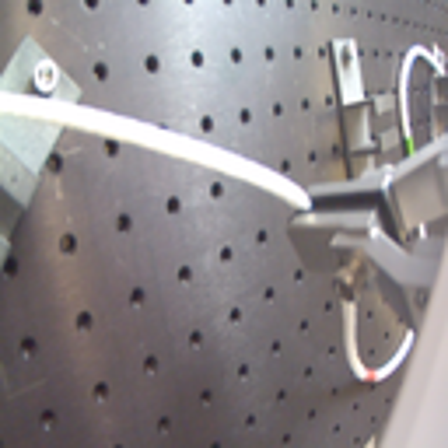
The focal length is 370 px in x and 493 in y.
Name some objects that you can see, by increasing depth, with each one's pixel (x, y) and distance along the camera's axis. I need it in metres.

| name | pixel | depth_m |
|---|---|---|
| metal bracket | [26, 145] | 0.122 |
| silver screw | [47, 78] | 0.125 |
| metal bracket | [358, 110] | 0.250 |

